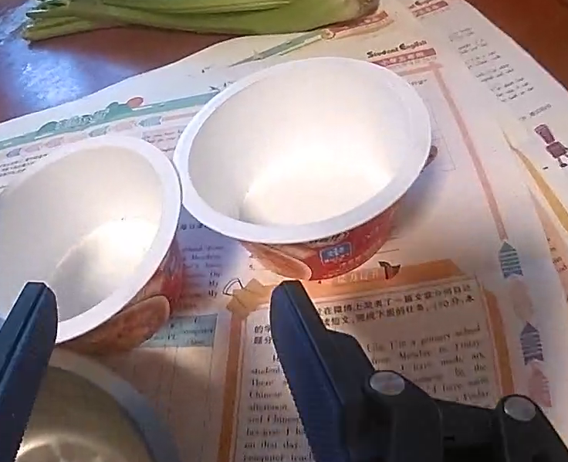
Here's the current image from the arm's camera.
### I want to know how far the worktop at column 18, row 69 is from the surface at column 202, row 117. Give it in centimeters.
34.8cm

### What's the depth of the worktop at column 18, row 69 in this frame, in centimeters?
43.1cm

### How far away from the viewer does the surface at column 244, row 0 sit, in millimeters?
320mm

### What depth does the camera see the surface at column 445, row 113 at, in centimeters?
25.3cm

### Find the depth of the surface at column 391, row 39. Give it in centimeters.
30.5cm

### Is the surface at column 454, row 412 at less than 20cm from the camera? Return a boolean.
True

